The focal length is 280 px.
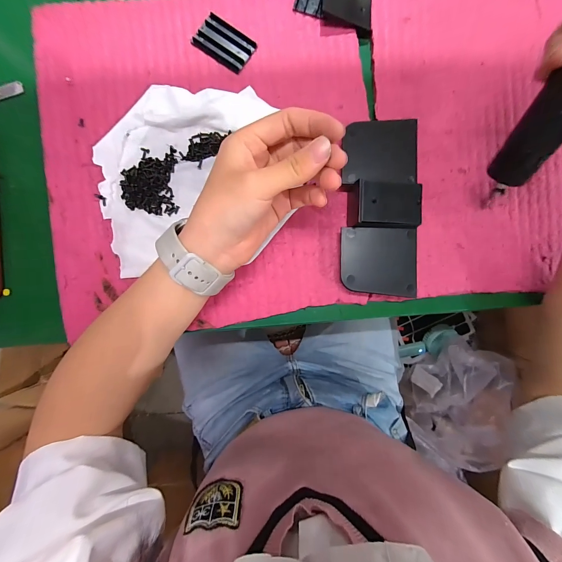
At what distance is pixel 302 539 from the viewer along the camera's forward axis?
0.607 ft

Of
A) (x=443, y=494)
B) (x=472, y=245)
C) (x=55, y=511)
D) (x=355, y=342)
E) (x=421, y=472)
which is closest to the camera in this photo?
(x=55, y=511)

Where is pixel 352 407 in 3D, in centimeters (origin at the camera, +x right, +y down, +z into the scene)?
(10.4, 18.5, 40.7)

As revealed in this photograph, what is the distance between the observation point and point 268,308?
269 mm

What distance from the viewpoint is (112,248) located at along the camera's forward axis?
261mm

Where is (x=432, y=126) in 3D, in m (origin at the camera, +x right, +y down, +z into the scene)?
(0.152, -0.155, 0.278)

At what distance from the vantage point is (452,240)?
27.7cm

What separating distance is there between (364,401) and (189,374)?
0.302 m

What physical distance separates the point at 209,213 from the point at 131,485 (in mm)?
221

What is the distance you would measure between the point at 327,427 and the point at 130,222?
12.17 inches

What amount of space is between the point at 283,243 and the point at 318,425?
8.89 inches

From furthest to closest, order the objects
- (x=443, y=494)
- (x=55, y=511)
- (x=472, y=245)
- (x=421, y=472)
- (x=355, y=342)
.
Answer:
(x=355, y=342) → (x=472, y=245) → (x=421, y=472) → (x=443, y=494) → (x=55, y=511)

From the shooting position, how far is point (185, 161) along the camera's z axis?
0.267 metres

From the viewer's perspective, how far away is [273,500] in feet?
0.729

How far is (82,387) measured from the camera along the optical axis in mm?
234

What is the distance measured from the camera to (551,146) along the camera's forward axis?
20.8 centimetres

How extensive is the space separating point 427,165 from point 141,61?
0.981 ft

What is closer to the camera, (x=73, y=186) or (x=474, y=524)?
(x=474, y=524)

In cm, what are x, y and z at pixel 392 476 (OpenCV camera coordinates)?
(9.6, 16.8, 23.8)

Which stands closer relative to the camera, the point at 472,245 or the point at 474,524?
the point at 474,524

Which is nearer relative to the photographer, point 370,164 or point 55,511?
point 55,511

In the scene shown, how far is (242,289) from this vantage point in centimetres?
26.9

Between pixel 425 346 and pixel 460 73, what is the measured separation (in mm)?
775
